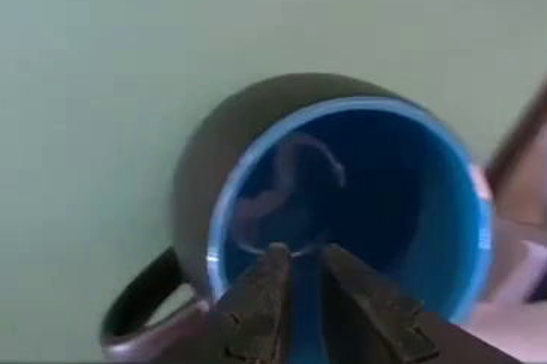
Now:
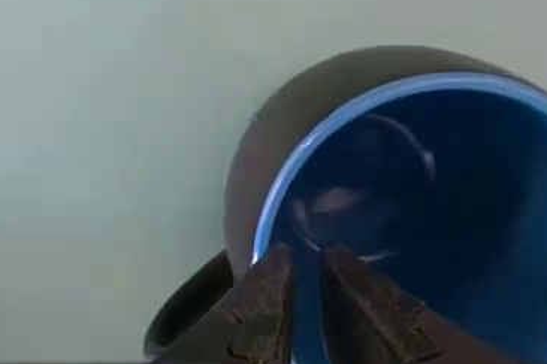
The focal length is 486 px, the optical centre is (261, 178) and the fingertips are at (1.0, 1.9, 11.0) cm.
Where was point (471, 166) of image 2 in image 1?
[371, 171]
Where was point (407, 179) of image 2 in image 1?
[323, 187]
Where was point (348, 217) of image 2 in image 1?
[278, 219]
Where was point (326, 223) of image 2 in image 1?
[259, 224]
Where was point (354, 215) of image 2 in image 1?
[283, 218]
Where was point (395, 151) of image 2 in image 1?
[312, 162]
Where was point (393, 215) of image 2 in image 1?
[310, 215]
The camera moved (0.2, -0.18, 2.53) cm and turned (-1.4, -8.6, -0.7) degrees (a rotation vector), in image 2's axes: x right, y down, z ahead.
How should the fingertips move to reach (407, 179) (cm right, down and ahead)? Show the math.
Same point in image 1: (323, 187)
Lens distortion: small, but the shift is too small to rely on once the turn is undone
Estimated depth ≈ 18.5 cm
Right of the camera = (x − centre x) × depth / focal length = (407 − 261) × 18.5 / 486 = 5.6 cm
Down from the camera = (y − centre y) × depth / focal length = (179 − 178) × 18.5 / 486 = 0.0 cm
Offset = (right, down, depth) − fingertips = (5.6, 0.0, 18.5) − (1.0, 1.9, 11.0) = (4.6, -1.9, 7.5) cm
Between the fingers? no
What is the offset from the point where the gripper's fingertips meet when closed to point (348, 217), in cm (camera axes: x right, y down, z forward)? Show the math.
Same point in image 1: (278, 219)
Lens distortion: small
Corrected for the turn = (278, 219) rotated by (1.4, 8.6, 0.7) degrees = (351, 208)
Shift in y = 208 − 217 = -9 px, too small to triangulate
Estimated depth ≈ 19.1 cm
Right of the camera = (x − centre x) × depth / focal length = (348 − 261) × 19.1 / 486 = 3.4 cm
Down from the camera = (y − centre y) × depth / focal length = (217 − 178) × 19.1 / 486 = 1.5 cm
Offset = (right, down, depth) − fingertips = (3.4, 1.5, 19.1) − (1.0, 1.9, 11.0) = (2.4, -0.4, 8.1) cm
Between the fingers? no
